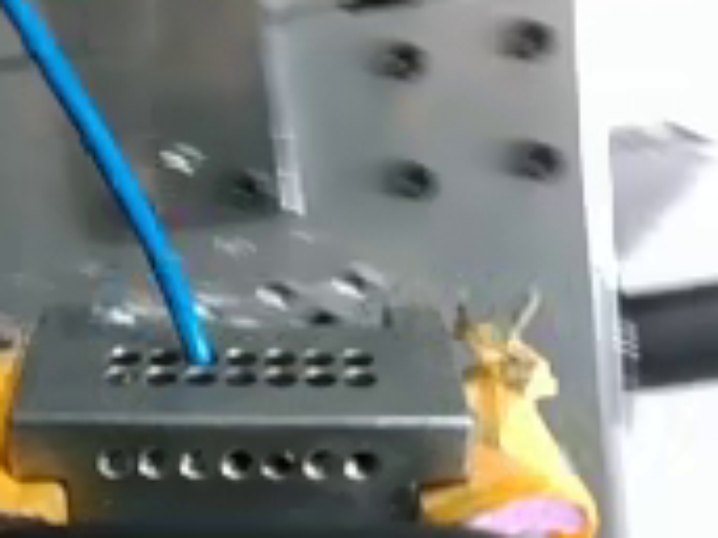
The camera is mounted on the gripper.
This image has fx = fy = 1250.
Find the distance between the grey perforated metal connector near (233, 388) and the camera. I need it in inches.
About 4.7 in.

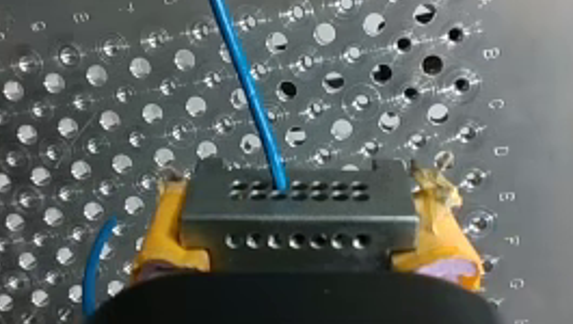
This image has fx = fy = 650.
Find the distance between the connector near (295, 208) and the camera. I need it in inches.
About 4.6 in.

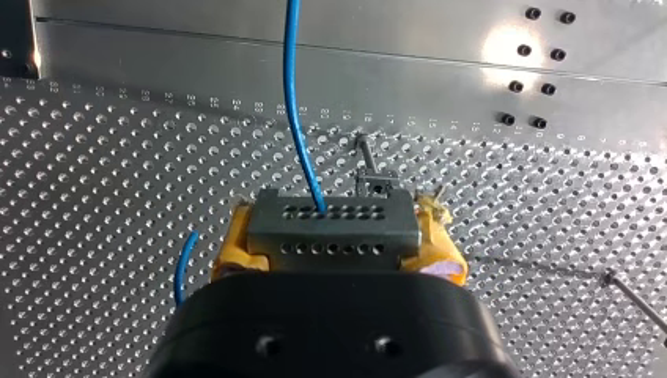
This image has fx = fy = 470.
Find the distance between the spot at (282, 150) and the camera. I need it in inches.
About 17.4 in.

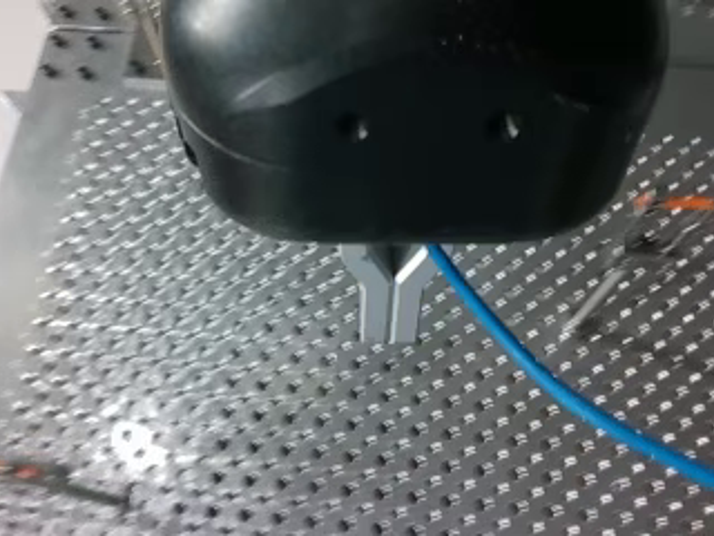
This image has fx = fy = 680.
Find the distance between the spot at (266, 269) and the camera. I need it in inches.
About 18.3 in.

